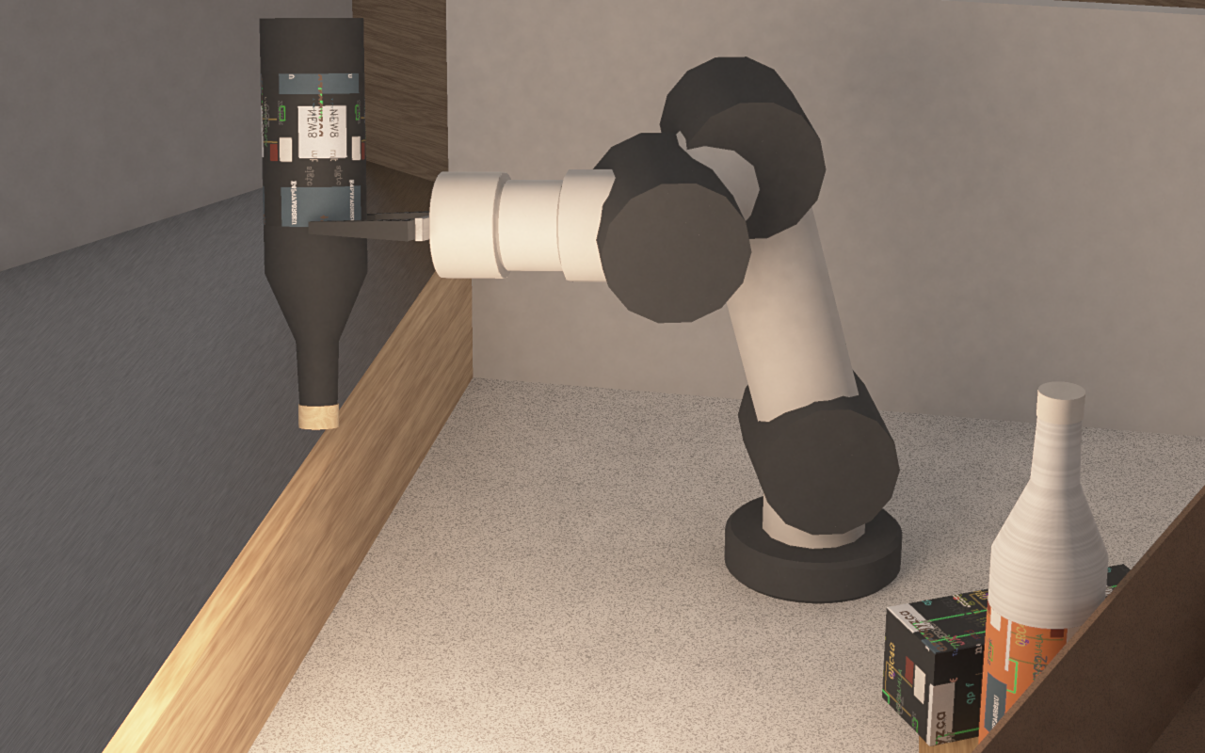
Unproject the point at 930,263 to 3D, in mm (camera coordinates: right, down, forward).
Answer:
(284, -98, 2505)

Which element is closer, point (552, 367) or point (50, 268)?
point (552, 367)

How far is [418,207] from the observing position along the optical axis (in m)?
5.76

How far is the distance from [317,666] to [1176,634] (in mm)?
620

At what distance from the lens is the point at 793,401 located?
218.3 centimetres

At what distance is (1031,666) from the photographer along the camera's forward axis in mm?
1878

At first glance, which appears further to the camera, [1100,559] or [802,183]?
[802,183]

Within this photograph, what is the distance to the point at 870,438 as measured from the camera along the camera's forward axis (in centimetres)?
218.1

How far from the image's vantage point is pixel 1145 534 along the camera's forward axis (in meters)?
2.34

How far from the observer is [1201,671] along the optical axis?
2.10 meters

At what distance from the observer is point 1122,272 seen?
2.48 m

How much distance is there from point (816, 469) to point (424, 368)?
0.41 meters

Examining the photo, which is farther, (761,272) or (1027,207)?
(1027,207)

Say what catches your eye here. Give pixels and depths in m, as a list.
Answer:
- bottle (1042, 560): 1.852 m

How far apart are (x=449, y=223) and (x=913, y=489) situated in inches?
21.52

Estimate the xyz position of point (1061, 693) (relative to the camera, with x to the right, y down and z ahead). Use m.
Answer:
(0.286, 0.198, 1.801)

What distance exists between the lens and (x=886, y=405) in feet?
8.41

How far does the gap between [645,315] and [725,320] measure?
530mm
